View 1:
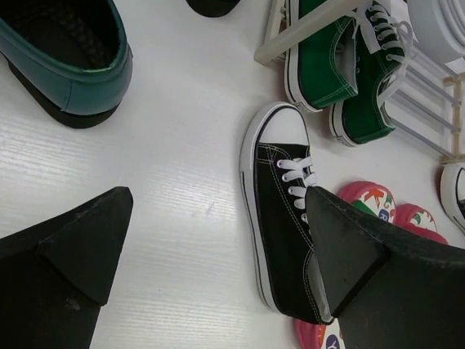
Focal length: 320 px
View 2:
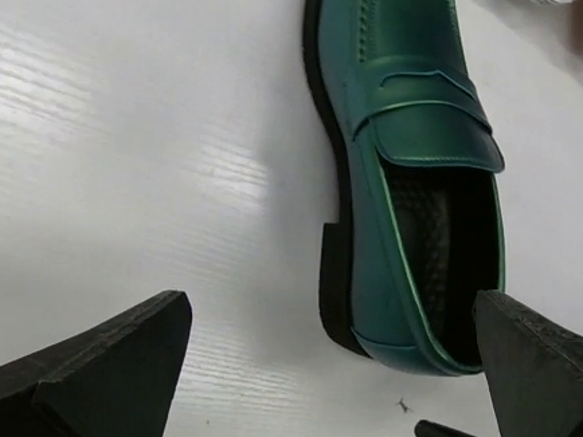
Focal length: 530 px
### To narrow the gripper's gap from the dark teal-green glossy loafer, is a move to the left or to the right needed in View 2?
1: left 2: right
2: right

